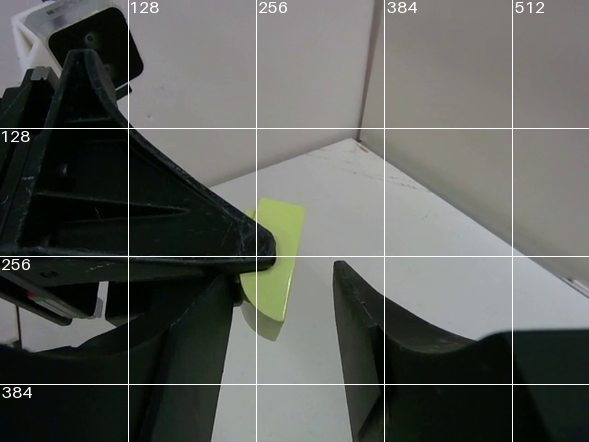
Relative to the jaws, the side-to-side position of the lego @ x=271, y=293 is 4 millimeters left.
